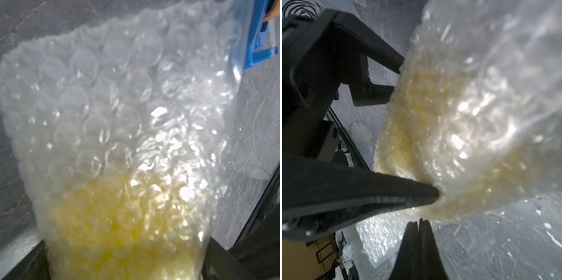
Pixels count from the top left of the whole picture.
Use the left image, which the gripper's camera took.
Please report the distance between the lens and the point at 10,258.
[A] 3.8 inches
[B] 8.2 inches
A
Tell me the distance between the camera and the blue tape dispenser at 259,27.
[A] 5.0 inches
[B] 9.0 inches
B
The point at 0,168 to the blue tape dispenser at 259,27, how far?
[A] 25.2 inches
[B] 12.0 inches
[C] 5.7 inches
B
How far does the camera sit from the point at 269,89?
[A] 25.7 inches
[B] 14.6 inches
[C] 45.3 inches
B
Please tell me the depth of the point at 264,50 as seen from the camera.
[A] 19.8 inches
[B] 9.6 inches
B
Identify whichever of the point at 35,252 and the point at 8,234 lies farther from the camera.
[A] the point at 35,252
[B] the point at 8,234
B
